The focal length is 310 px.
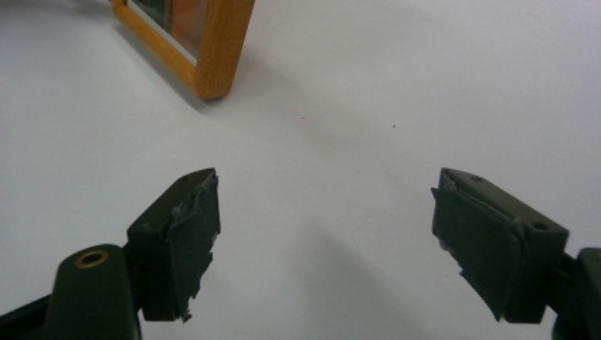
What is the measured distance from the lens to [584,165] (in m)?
0.177

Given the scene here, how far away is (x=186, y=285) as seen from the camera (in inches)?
2.88

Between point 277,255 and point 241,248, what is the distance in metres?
0.017

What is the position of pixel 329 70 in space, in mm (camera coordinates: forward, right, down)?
(211, 21, -69)

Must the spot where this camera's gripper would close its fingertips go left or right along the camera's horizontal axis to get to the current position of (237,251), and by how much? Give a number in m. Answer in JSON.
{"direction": "left", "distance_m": 0.037}

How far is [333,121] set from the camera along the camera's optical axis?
18.5 centimetres

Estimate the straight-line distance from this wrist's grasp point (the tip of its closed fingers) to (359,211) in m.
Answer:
0.047

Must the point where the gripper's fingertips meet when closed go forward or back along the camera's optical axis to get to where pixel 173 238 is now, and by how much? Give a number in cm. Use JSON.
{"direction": "back", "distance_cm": 4.4}

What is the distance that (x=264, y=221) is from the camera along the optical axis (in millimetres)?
148

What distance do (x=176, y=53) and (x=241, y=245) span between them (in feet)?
0.407

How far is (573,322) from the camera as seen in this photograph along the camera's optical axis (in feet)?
0.200

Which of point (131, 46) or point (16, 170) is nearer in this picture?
point (16, 170)

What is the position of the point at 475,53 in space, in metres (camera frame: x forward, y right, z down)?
(0.230, 0.133, -0.089)

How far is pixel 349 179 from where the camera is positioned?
0.163 metres

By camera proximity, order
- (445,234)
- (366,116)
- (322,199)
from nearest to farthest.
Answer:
(445,234) < (322,199) < (366,116)

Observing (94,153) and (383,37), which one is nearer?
(94,153)

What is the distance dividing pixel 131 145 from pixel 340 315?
14.0 centimetres

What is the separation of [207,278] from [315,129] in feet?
0.324

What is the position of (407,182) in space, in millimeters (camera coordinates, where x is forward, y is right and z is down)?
(164, 58, 6)

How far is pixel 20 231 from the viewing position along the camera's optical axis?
14.0 cm

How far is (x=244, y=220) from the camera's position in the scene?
148mm

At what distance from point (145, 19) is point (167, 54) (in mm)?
41

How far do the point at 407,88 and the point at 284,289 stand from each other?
0.150 m

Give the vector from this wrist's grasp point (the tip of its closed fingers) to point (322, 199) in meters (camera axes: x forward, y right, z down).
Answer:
(0.043, 0.003, 0.006)

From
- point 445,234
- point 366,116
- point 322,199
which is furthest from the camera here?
point 366,116

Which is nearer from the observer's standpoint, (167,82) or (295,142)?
(295,142)

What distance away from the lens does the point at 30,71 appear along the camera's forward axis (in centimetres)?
20.1
